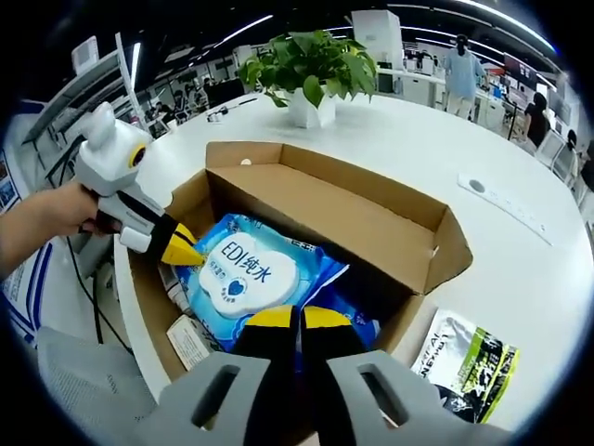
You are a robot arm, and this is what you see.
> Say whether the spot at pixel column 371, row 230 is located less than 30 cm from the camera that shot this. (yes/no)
yes
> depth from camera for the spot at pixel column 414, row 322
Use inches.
About 6.1 in from the camera.
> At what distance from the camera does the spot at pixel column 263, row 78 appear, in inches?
Estimated at 15.5 in.
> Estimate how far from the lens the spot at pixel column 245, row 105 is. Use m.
It's 0.988 m away.
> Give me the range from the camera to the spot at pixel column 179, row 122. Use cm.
It's about 407.5 cm away.
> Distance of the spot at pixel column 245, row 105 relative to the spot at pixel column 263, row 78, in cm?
71.1 cm or so.
